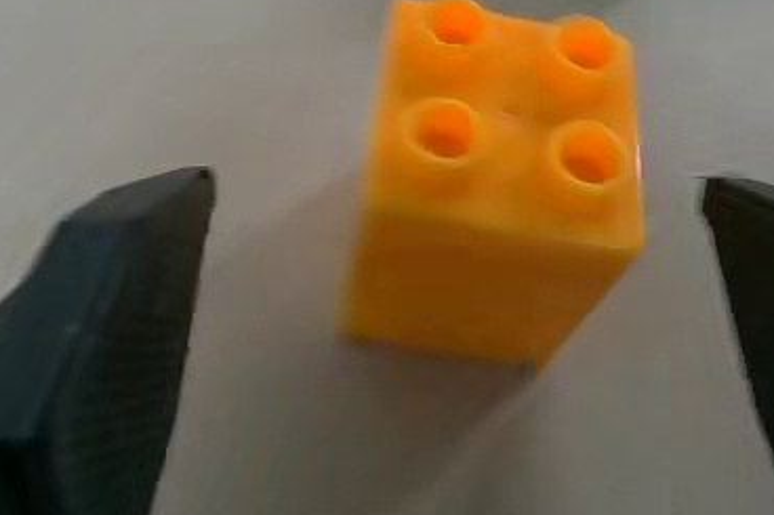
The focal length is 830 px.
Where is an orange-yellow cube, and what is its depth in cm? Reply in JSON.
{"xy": [501, 219], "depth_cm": 9.2}
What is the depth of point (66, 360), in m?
0.061
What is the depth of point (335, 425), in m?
0.112
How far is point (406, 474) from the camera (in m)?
0.110
